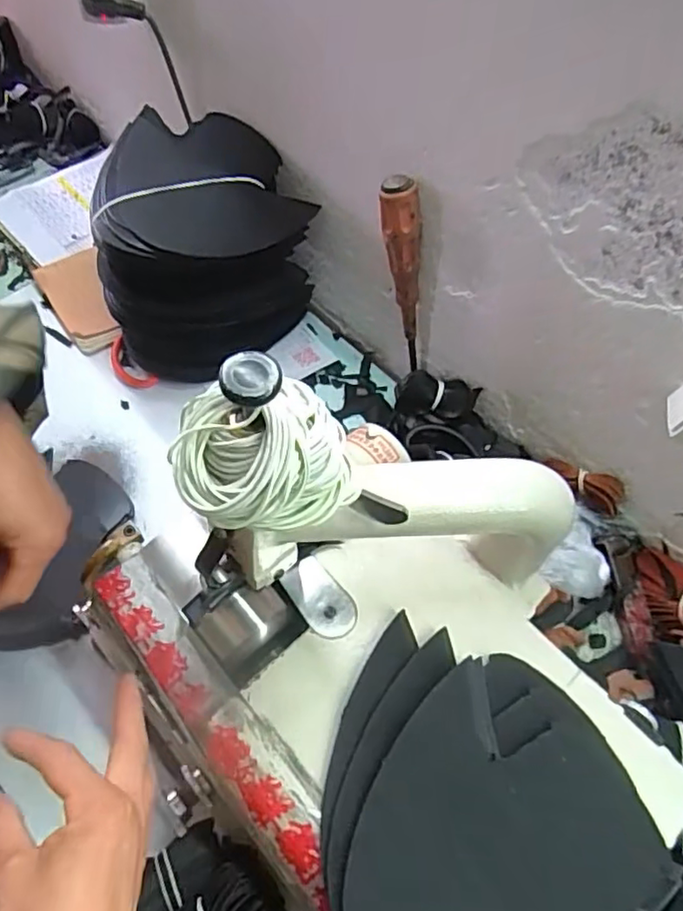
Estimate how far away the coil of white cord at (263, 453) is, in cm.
24.8
